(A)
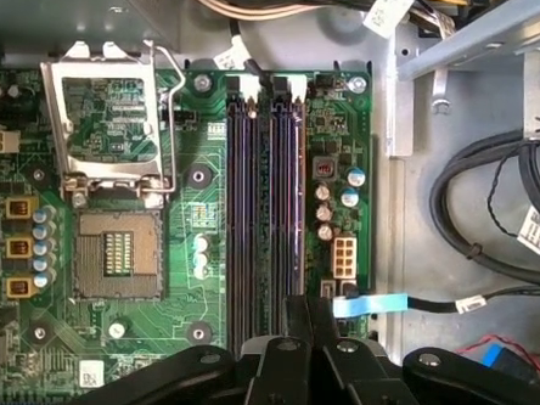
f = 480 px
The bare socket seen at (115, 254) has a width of 4.1 centimeters.
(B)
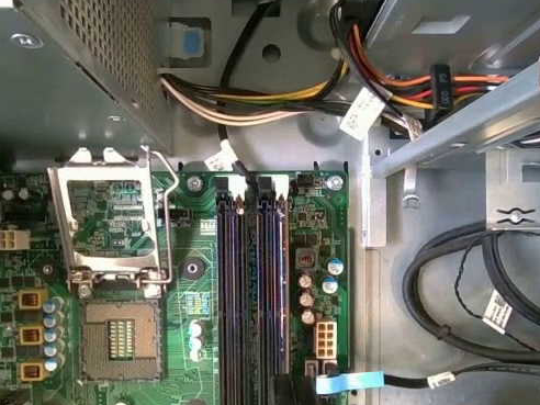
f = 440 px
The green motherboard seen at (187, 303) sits 22.5 centimeters from the camera.
